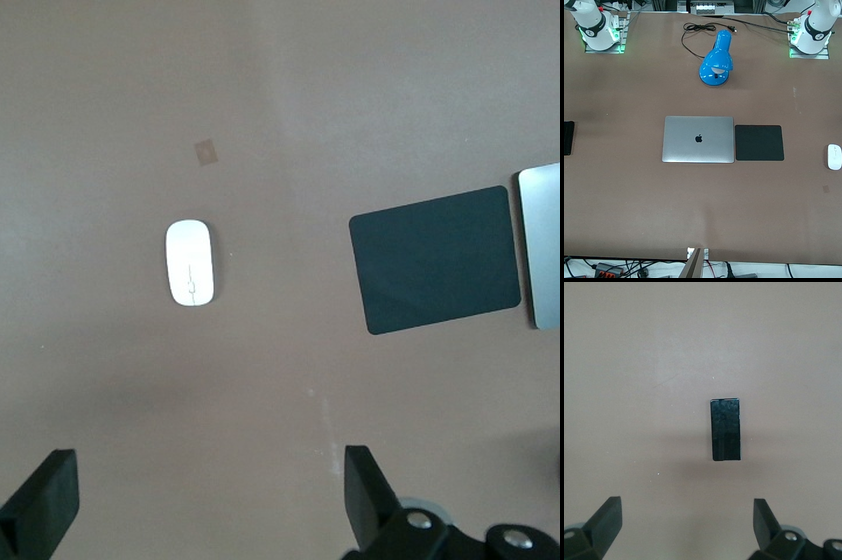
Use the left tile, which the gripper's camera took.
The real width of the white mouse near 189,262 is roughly 6.1 centimeters.
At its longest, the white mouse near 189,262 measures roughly 11.4 centimeters.
